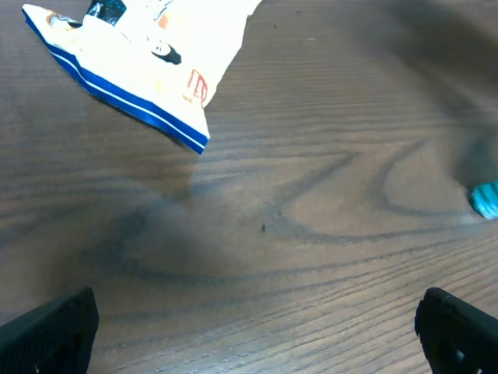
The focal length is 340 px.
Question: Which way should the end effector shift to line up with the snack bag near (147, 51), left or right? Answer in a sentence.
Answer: For alignment with the snack bag near (147, 51), the direction of travel is left.

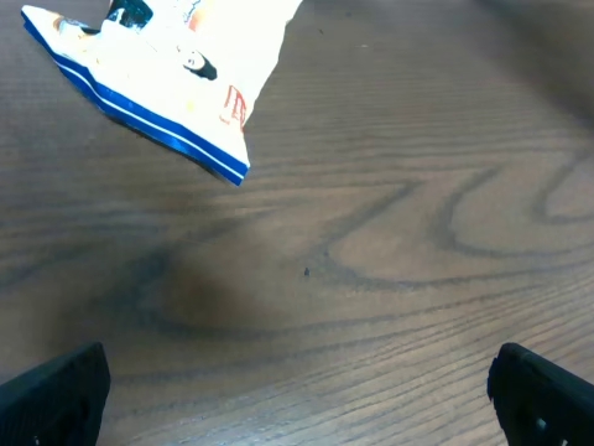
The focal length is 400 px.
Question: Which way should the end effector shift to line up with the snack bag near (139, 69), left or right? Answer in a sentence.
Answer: For alignment with the snack bag near (139, 69), the direction of travel is left.

